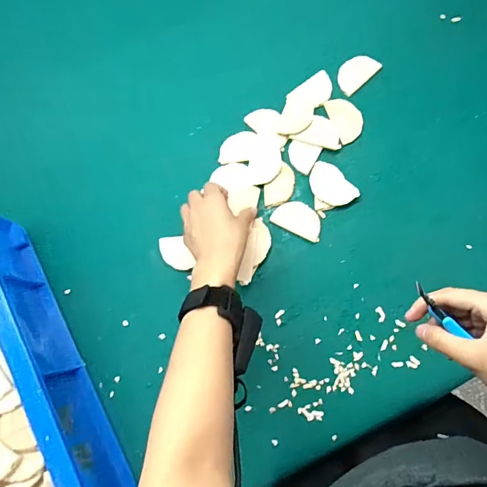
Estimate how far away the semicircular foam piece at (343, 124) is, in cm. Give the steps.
Edges: (330, 99), (352, 142)
Real span ≈ 6.9 cm
Apparent span = √((352 - 330)² + (142 - 99)²) = 48 px
Focal length ≈ 390 px
Distance = focal length · real span / apparent span = 390 · 6.9 / 48 = 56.1 cm
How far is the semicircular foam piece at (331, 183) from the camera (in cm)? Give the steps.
Edges: (314, 163), (351, 202)
Real span ≈ 7.3 cm
Apparent span = √((351 - 314)² + (202 - 163)²) = 54 px
Distance = focal length · real span / apparent span = 390 · 7.3 / 54 = 52.7 cm
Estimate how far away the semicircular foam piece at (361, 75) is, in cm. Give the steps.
Edges: (341, 90), (374, 59)
Real span ≈ 6.8 cm
Apparent span = √((374 - 341)² + (90 - 59)²) = 45 px
Distance = focal length · real span / apparent span = 390 · 6.8 / 45 = 58.9 cm
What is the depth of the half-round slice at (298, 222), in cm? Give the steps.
Edges: (270, 215), (319, 240)
Real span ≈ 7.5 cm
Apparent span = √((319 - 270)² + (240 - 215)²) = 55 px
Distance = focal length · real span / apparent span = 390 · 7.5 / 55 = 53.2 cm
